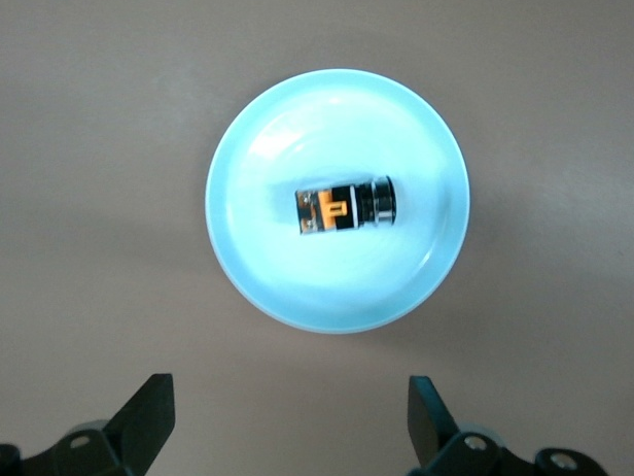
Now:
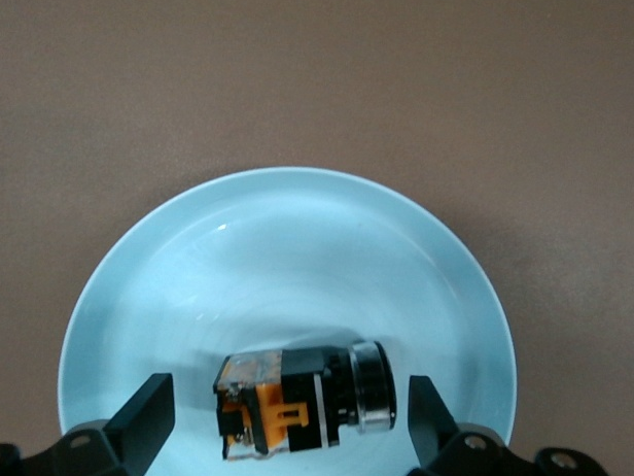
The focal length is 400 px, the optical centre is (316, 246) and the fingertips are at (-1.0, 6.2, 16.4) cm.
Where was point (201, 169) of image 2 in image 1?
[279, 73]
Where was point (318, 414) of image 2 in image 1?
[352, 209]
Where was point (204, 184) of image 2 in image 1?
[282, 82]
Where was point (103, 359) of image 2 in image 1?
[229, 185]
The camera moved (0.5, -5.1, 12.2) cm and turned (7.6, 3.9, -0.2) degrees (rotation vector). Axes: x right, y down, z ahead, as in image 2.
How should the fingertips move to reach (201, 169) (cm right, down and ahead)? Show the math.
Match in image 1: (279, 73)
Lens distortion: small
Corrected for the turn = (279, 73) rotated by (-7.6, -3.9, 0.2) degrees = (254, 132)
Parallax in x = 254 - 201 = 53 px
Pixels from centre = 254 - 316 = -62 px
Depth = (focal length * move right - pixels from centre * move ahead) / parallax = (400 * 0.5 - (-62) * 12.2) / 53 = (200 - (-756.4)) / 53 = 956.4 / 53 = 18.0 cm
Right of the camera = (x - centre x) * depth / focal length = (201 - 316) * 18.0 / 400 = -5.2 cm
Down from the camera = (y - centre y) * depth / focal length = (169 - 246) * 18.0 / 400 = -3.5 cm
Offset = (right, down, depth) - fingertips = (-5.2, -3.5, 18.0) - (-1.0, 6.2, 16.4) = (-4.2, -9.7, 1.6) cm
Between the fingers? no
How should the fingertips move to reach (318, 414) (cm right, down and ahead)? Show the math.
Match in image 1: (352, 209)
Lens distortion: small
Corrected for the turn = (352, 209) rotated by (-7.6, -3.9, 0.2) degrees = (325, 262)
Parallax in y = 262 - 414 = -152 px
Pixels from centre = 262 - 246 = 16 px
Depth = (focal length * move down - pixels from centre * move ahead) / parallax = (400 * (-5.1) - 16 * 12.2) / (-152) = (-2040 - 195.2) / (-152) = -2235.2 / (-152) = 14.7 cm
Right of the camera = (x - centre x) * depth / focal length = (318 - 316) * 14.7 / 400 = 0.1 cm
Down from the camera = (y - centre y) * depth / focal length = (414 - 246) * 14.7 / 400 = 6.2 cm
Offset = (right, down, depth) - fingertips = (0.1, 6.2, 14.7) - (-1.0, 6.2, 16.4) = (1.1, 0.0, -1.7) cm
Between the fingers? yes
